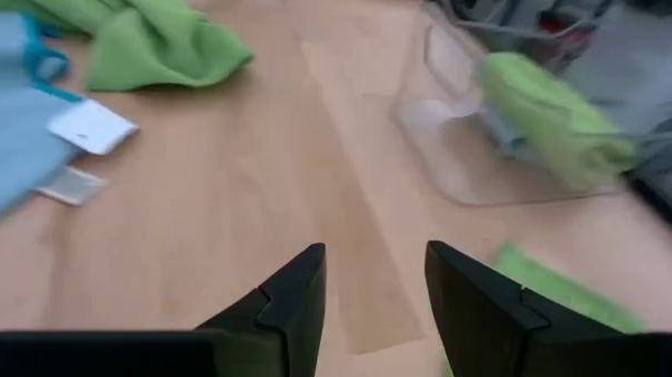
The depth of pixel column 360, row 309 is 21 centimeters.
Pixel column 469, row 181 has a depth from the camera of 32 centimeters.
Pixel column 49, row 149 appears at a camera distance of 23 centimeters.
From the viewpoint of this photo, pixel column 671, row 308 is 27 centimeters away.
The z-distance from the camera to pixel column 587, row 172 is 30 centimeters.
